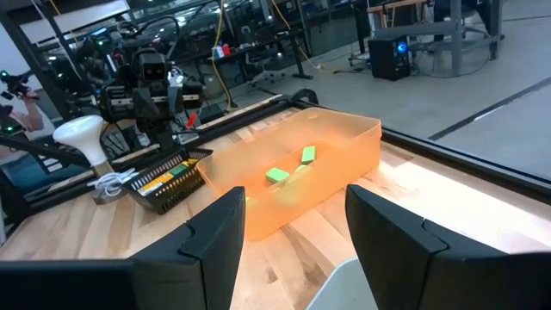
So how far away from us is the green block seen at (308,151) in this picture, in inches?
Roughly 20.2 inches.
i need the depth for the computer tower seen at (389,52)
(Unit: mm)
Roughly 3252 millimetres.
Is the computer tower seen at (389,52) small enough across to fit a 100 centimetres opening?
Yes.
